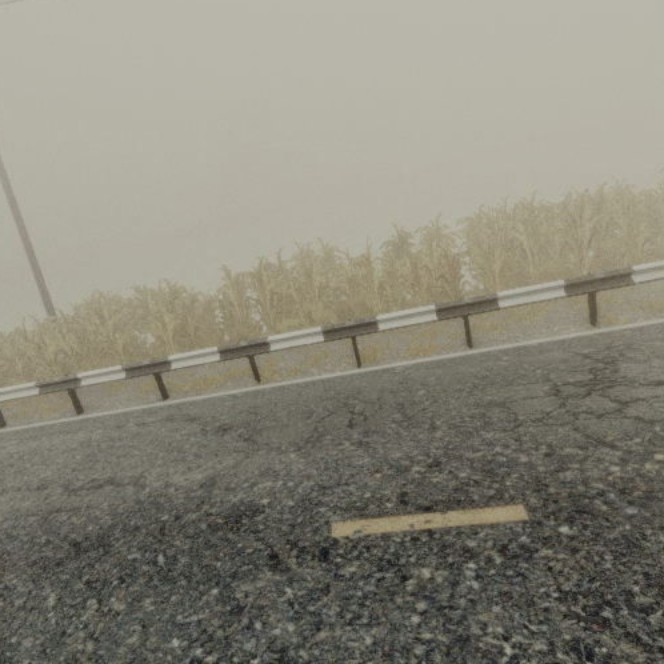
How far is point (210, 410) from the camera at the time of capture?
24.3ft

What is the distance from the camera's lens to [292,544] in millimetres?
4227

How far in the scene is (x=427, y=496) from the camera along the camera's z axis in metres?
4.45

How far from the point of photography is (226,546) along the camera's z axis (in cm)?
437

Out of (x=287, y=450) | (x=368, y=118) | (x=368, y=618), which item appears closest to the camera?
(x=368, y=618)

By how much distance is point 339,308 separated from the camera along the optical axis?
1138 cm

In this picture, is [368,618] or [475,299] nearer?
[368,618]

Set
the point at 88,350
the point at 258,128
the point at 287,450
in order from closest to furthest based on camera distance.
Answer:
the point at 287,450 → the point at 88,350 → the point at 258,128

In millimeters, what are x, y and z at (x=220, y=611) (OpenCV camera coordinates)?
(-957, 2347, 3737)

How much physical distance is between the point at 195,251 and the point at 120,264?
13.1m

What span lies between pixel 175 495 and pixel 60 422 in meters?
4.76

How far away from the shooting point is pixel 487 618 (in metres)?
3.29

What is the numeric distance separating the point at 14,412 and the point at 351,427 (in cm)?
898

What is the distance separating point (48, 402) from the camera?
10.2 meters

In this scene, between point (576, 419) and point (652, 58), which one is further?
point (652, 58)

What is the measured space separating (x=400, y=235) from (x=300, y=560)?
9.72 metres

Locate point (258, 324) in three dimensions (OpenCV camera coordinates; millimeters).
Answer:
(-1962, -223, 11051)

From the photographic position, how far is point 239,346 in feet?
25.7

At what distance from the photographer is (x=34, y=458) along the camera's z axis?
709 cm

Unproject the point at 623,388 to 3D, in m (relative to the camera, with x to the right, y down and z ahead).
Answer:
(3.48, 0.65, 5.46)

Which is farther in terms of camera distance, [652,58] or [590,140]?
[652,58]
